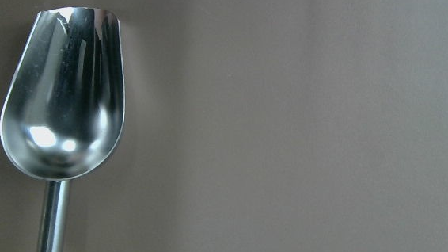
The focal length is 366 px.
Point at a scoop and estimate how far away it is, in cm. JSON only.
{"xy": [62, 102], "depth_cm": 30.4}
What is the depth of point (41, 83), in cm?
30.2
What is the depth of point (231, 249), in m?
0.333
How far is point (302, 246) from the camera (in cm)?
33.4
